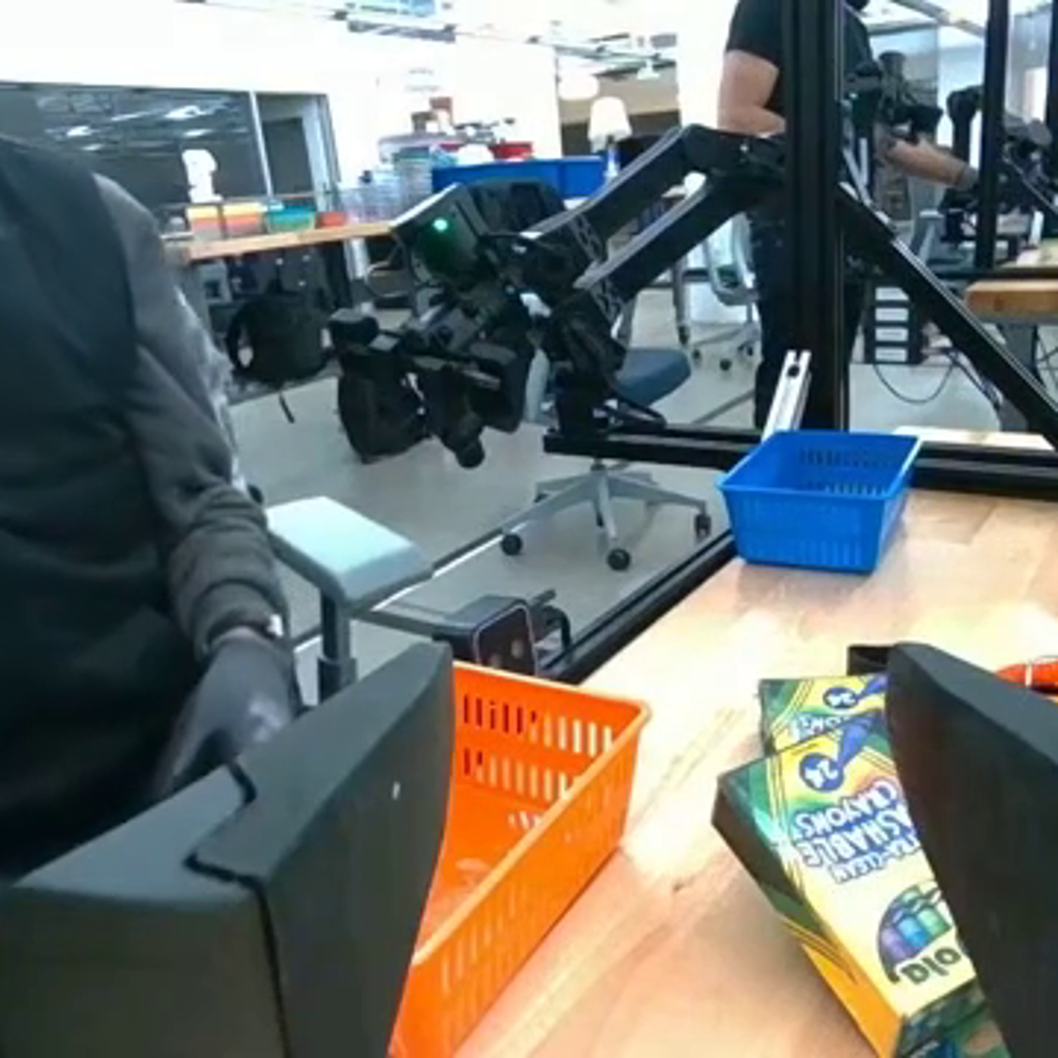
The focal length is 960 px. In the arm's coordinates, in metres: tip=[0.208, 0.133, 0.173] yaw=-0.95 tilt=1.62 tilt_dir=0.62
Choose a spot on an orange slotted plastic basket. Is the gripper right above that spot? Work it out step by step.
Orange slotted plastic basket: pixel (548, 739)
Where the gripper would land: below the picture
Gap right in the picture: about -0.044 m
Gap up in the picture: about 0.250 m
Picture right, in the arm's axes = (cos(yaw), sin(yaw)) = (cos(-0.95), sin(-0.95)) = (0.582, -0.813)
Picture up, in the arm's axes = (-sin(yaw), cos(yaw)) = (0.813, 0.582)
Move = gap right * picture right + gap up * picture up = -0.044 * (0.582, -0.813) + 0.250 * (0.813, 0.582) = (0.178, 0.181) m
New position = tip + move = (0.208, 0.133) + (0.178, 0.181) = (0.386, 0.314) m
Length of the move = sqrt(0.178^2 + 0.181^2) = 0.254 m
Lined up (within 0.02 m)? 0.254 >= 0.02, so no
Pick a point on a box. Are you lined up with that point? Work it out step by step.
Box: pixel (815, 827)
Where the gripper would land: below the picture
Gap right in the picture: about 0.051 m
Gap up in the picture: about 0.173 m
Picture right, in the arm's axes = (cos(yaw), sin(yaw)) = (cos(-0.95), sin(-0.95)) = (0.582, -0.813)
Picture up, in the arm's axes = (-sin(yaw), cos(yaw)) = (0.813, 0.582)
Move = gap right * picture right + gap up * picture up = 0.051 * (0.582, -0.813) + 0.173 * (0.813, 0.582) = (0.170, 0.059) m
New position = tip + move = (0.208, 0.133) + (0.170, 0.059) = (0.378, 0.192) m
Length of the move = sqrt(0.170^2 + 0.059^2) = 0.180 m
Lined up (within 0.02 m)? 0.180 >= 0.02, so no
